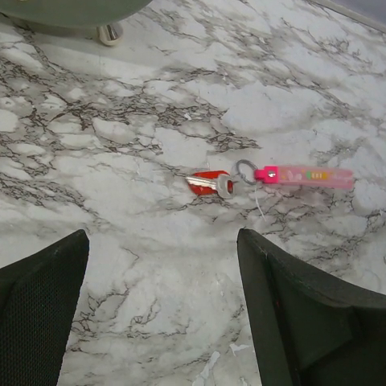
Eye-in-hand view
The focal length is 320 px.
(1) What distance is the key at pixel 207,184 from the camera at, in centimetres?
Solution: approximately 30.9 centimetres
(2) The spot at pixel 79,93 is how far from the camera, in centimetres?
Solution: approximately 28.6 centimetres
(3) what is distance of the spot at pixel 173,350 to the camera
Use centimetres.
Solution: approximately 23.6 centimetres
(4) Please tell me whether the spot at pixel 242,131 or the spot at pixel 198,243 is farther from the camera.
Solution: the spot at pixel 242,131
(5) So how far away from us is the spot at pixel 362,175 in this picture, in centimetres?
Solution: approximately 42.7 centimetres
